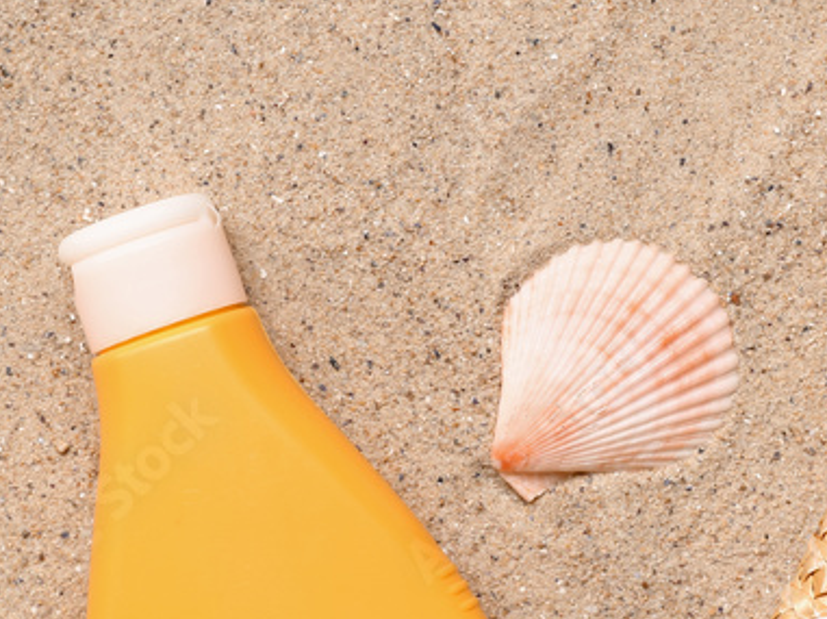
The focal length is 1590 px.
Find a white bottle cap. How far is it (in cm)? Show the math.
Position in the image: (150, 270)
Edges: (77, 296), (226, 244)
Size in pixels = sqrt((226 - 77)^2 + (296 - 244)^2) = 158 px
Actual size: about 2.8 cm
Distance from the camera = focal length * actual size / size in pixels = 1590 * 2.8 / 158 = 28.2 cm
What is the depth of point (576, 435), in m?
0.302
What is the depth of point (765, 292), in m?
0.307
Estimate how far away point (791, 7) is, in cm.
30.8
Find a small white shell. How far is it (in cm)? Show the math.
Position in the image: (611, 365)
Edges: (498, 470), (702, 281)
Size in pixels = sqrt((702 - 498)^2 + (470 - 281)^2) = 278 px
Actual size: about 5.3 cm
Distance from the camera = focal length * actual size / size in pixels = 1590 * 5.3 / 278 = 30.3 cm
